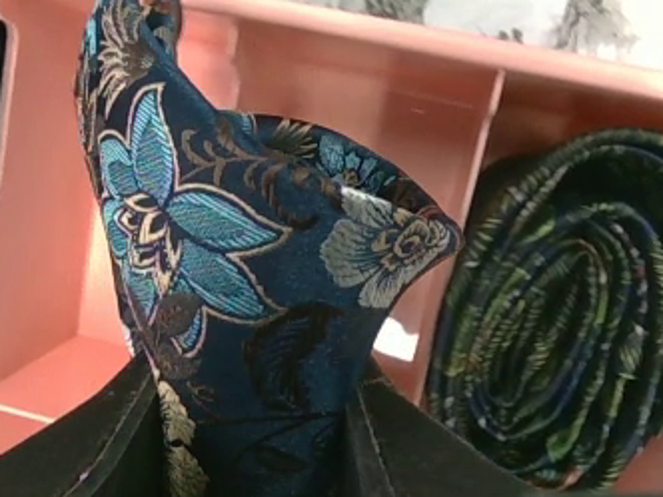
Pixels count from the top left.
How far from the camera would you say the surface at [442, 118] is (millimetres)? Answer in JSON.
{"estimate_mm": 246}
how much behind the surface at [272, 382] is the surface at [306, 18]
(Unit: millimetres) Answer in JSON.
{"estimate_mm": 67}
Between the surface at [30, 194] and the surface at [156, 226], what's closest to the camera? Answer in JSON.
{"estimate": "surface at [156, 226]"}
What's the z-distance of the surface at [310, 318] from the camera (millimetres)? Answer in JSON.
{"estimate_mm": 98}
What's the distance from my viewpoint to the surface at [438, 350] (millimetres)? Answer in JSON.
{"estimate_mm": 188}
